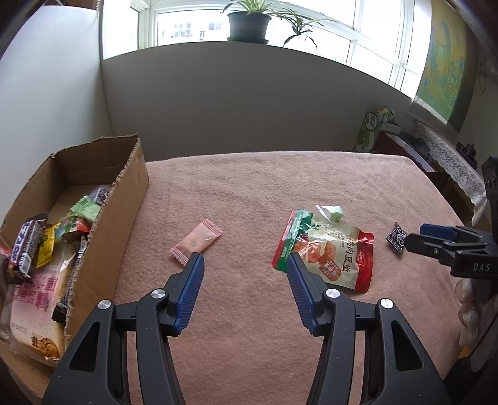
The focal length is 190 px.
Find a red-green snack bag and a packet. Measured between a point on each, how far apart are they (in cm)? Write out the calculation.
Red-green snack bag: at (336, 250), depth ≈ 15.5 cm
Packet: at (204, 234), depth ≈ 16.8 cm
Offset across the image ≈ 11.9 cm
Depth offset = 16.8 − 15.5 = 1.3 cm
Distance = √(offset across the image² + depth offset²) = √(11.9² + 1.3²) = 12.0 cm
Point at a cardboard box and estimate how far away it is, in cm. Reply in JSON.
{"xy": [85, 163], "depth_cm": 18.2}
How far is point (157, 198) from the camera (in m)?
0.197
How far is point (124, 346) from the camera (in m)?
0.054
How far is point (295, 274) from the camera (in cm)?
9.7
